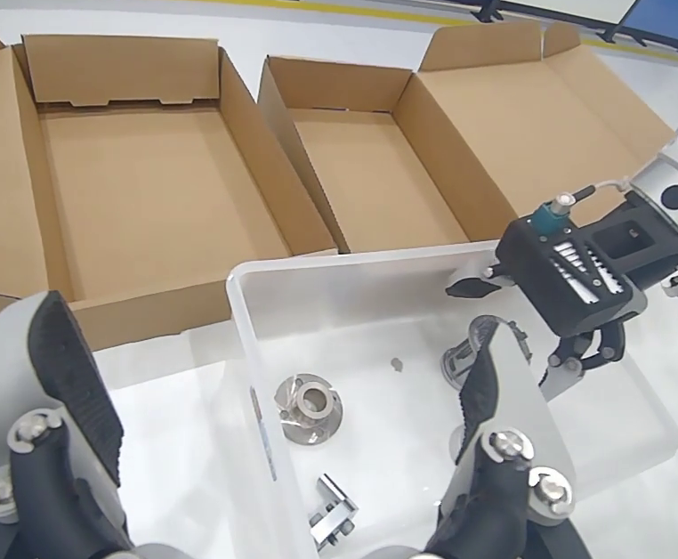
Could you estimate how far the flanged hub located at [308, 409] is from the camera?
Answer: 0.337 m.
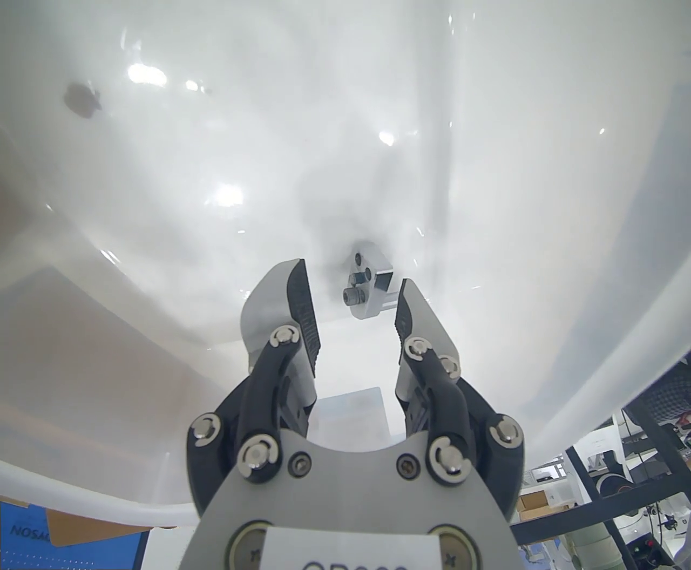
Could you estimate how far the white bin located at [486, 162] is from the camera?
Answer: 0.114 m.
